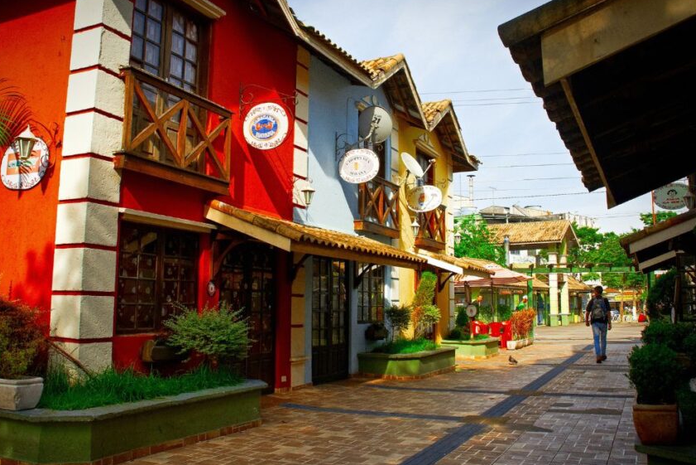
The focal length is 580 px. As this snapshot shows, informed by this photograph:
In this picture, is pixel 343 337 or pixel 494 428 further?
pixel 343 337

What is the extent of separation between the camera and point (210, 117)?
8.37 meters

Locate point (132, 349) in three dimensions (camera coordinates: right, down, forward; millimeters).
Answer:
(-2605, 1416, 7057)

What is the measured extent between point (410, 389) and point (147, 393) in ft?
18.1

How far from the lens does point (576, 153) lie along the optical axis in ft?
15.9

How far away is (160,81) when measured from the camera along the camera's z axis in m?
7.36

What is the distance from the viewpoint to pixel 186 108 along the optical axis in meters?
7.65

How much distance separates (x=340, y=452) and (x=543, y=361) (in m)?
10.9

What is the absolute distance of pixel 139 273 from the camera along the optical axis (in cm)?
730

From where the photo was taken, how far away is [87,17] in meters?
6.96

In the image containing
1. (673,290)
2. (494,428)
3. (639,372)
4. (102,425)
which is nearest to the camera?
(639,372)

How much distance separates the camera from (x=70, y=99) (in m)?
6.89

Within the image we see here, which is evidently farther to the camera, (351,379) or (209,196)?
(351,379)

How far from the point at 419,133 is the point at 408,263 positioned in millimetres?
4977

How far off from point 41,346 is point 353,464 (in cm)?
356

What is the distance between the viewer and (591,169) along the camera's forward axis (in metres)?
5.49

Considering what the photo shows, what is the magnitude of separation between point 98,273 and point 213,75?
11.6ft

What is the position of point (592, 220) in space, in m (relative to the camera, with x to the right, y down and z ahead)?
(22.91, -1.07, 53.95)

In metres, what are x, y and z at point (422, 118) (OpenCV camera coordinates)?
(1.86, -2.84, 14.51)

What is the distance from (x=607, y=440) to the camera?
21.1 feet

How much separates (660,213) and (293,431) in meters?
31.3

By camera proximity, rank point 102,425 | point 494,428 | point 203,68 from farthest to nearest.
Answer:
point 203,68 → point 494,428 → point 102,425

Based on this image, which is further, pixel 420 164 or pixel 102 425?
pixel 420 164
